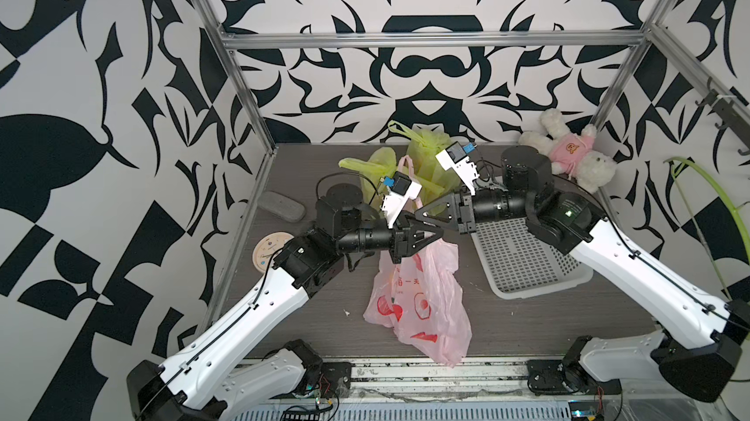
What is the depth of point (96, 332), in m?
0.585
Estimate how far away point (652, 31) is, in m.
0.905
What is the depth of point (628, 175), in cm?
103.3
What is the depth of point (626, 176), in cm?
104.4
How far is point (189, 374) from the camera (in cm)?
39.7
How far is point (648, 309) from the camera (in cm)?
44.5
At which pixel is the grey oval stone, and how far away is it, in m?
(290, 210), 1.008 m
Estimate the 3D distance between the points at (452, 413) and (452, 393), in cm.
3.7
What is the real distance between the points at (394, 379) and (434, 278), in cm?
31.7
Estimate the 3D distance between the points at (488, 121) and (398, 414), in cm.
92.1
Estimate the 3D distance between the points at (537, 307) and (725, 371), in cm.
50.0
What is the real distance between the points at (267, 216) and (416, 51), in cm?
68.0
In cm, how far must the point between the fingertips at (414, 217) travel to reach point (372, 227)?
7.5
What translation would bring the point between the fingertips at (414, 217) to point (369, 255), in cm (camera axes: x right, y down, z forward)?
-8.2, 7.5, 3.2
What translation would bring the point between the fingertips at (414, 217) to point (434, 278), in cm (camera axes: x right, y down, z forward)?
3.6, 12.0, 4.7
